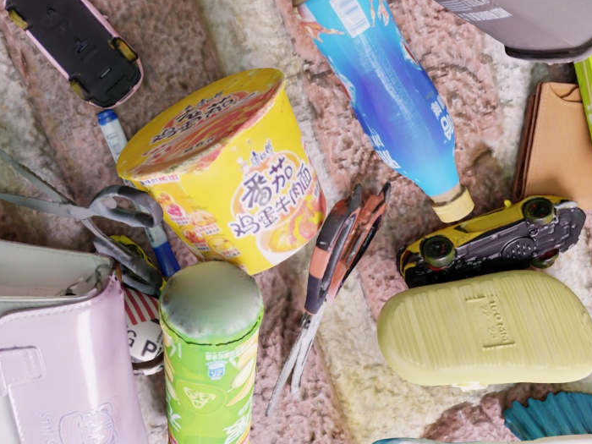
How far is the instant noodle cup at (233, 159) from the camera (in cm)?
57.7
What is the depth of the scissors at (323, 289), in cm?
62.4
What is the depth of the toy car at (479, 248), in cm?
64.3
